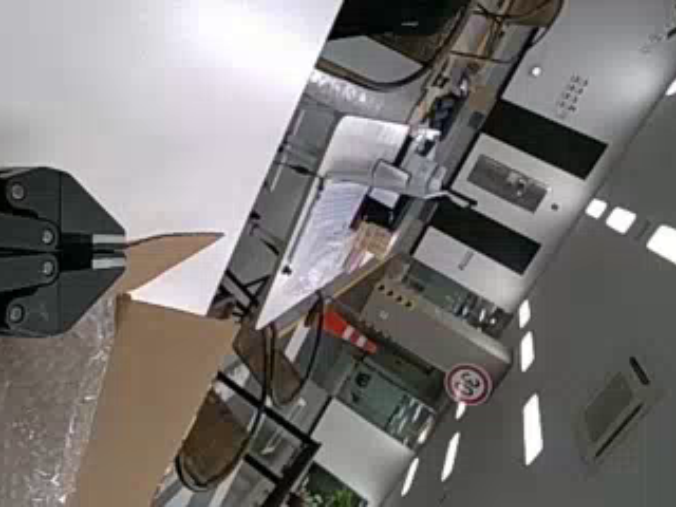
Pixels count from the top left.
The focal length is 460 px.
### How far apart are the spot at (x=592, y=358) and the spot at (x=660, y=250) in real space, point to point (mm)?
1281mm

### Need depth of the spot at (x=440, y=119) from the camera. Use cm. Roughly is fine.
503cm

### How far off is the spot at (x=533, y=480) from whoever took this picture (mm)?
4327mm

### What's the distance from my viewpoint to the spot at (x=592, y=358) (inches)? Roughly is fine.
189in

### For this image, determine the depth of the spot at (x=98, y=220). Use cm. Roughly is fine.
16cm

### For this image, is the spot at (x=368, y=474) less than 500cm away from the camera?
nope

